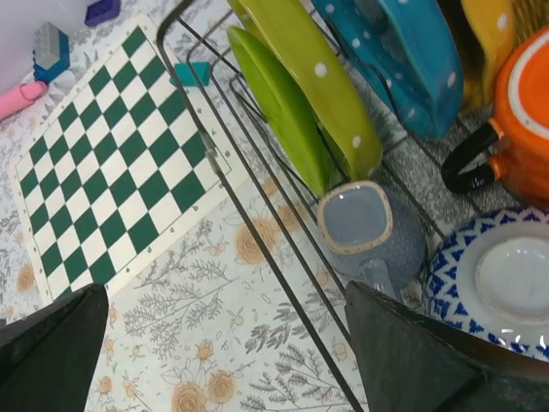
[request] As pictured, are the gripper fingers to the right or the left of the plate near <279, 96>?
a) left b) right
[reply] a) left
[request] Is the grey-blue cup at a distance of more than 210 mm from the gripper's fingertips, in a straight line?
a) Yes b) No
[reply] b) No
[request] Getting the blue-and-white patterned bowl near <531, 280> to the plate near <279, 96> means moving it which way on screen, right or left?
a) right b) left
[reply] b) left
[request] Is it true that advancing the gripper 300 mm would make its fingertips overshoot the plate near <279, 96>?
a) No b) Yes
[reply] b) Yes
[request] When the plate near <279, 96> is moved to the blue-and-white patterned bowl near <531, 280>, is the motion up or down in the image?
a) down b) up
[reply] a) down
